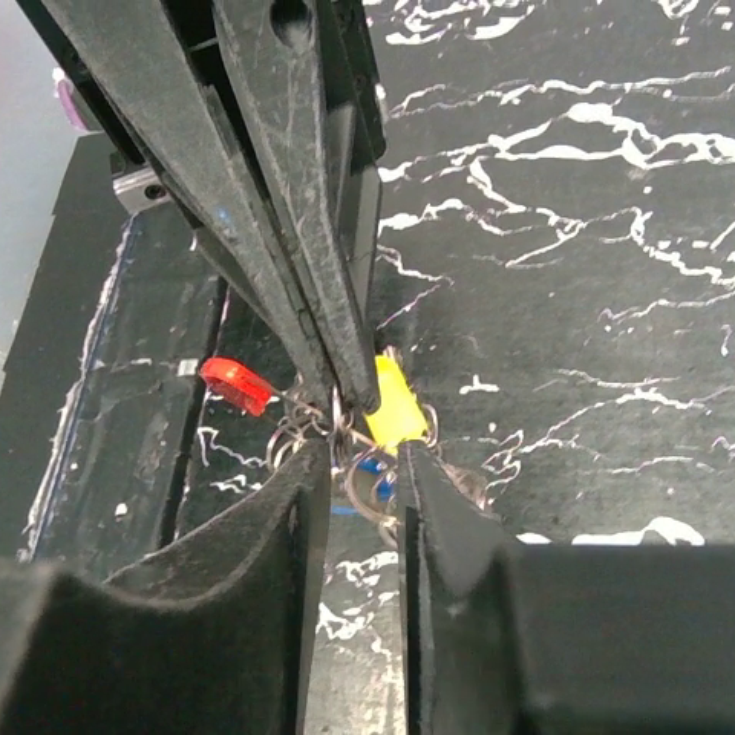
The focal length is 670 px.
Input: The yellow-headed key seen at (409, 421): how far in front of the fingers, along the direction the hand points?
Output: Around 0.015 m.
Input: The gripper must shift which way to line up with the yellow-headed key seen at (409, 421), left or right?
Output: Right.
